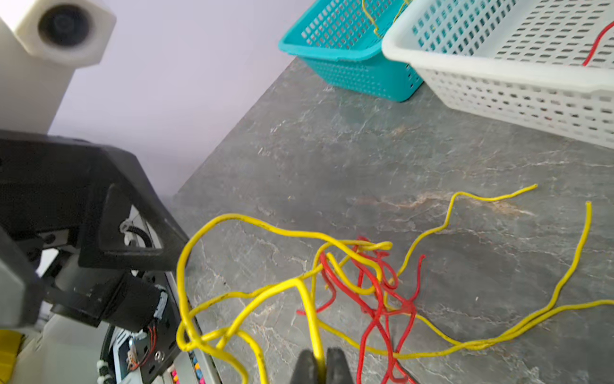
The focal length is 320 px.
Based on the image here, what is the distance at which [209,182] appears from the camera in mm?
629

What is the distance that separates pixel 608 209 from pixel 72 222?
1.190 ft

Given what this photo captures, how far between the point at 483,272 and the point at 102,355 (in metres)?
0.53

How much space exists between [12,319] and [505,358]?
0.27 metres

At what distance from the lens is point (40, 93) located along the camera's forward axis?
15.8 cm

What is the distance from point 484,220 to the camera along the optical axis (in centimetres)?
27.7

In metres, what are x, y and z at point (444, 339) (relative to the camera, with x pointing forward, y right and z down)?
(0.245, 0.107, 0.107)

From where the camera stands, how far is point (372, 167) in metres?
0.39

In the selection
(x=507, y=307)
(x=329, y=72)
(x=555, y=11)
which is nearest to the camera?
(x=507, y=307)

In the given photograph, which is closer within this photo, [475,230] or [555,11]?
[475,230]

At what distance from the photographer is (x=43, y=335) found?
2.149 ft

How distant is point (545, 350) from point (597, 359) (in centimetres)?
2.6

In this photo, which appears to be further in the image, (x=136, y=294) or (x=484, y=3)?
(x=136, y=294)

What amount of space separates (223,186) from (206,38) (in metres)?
0.32

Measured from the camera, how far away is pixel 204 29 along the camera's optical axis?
673mm

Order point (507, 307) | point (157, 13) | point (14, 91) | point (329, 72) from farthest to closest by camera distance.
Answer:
point (157, 13)
point (329, 72)
point (507, 307)
point (14, 91)

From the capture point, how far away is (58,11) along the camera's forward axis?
137mm

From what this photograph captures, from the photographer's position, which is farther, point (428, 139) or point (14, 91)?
point (428, 139)

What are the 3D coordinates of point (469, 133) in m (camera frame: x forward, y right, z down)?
(0.338, 0.177, -0.059)

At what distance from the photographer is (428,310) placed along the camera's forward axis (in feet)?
0.87

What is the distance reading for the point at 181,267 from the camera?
0.17 metres

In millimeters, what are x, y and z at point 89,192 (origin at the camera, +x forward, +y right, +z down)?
(189, -126, 0)

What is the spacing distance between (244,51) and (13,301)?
0.72m
